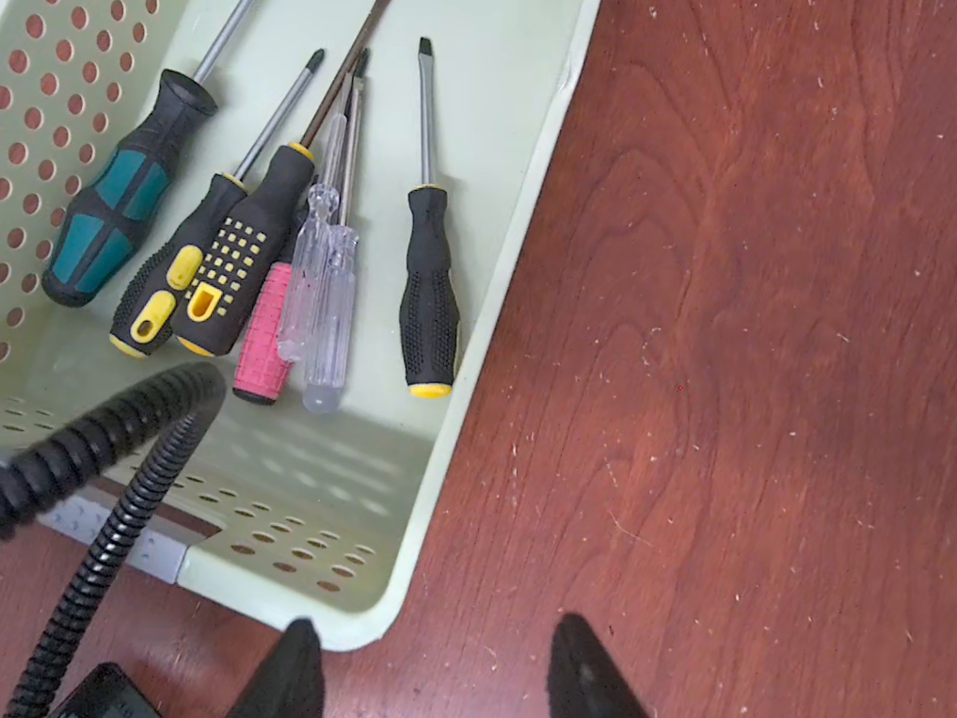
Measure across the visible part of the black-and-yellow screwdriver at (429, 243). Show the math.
Physical size ≈ 15.7 cm
Edge pixels: (429, 39), (429, 397)
Size in the image = 397 - 39 = 358 px
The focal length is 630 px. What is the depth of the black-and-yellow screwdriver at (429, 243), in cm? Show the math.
Distance = focal length × physical size / size in the image = 630 × 15.7 / 358 = 27.6 cm
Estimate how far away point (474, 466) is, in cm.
26.2
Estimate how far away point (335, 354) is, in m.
0.269
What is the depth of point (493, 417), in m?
0.266
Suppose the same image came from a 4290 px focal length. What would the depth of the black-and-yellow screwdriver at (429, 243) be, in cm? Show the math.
Distance = focal length × physical size / size in the image = 4290 × 15.7 / 358 = 188.1 cm
